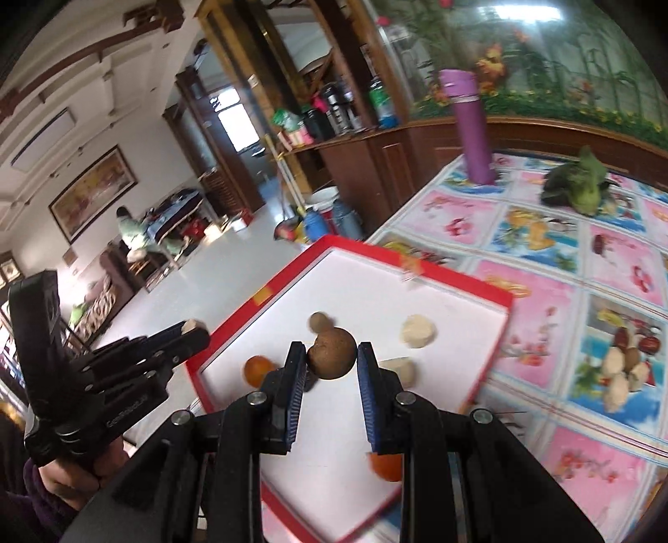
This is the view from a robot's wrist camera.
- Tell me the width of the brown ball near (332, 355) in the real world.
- 2.1 centimeters or so.
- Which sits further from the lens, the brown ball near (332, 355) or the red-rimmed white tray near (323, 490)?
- It's the red-rimmed white tray.
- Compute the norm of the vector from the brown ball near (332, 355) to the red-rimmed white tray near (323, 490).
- Close to 12.9 centimeters.
